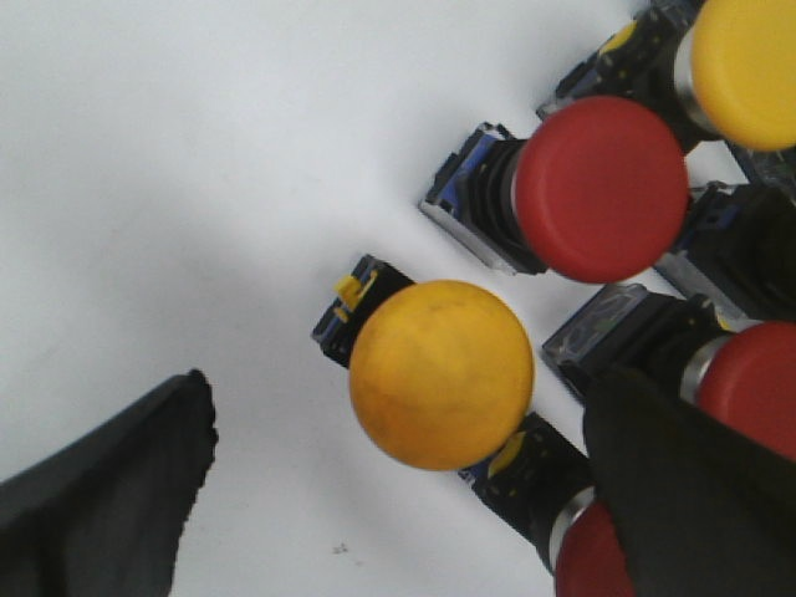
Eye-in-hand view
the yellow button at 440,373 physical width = 38 millimeters.
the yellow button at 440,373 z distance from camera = 119 millimeters.
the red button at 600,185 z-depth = 124 millimeters.
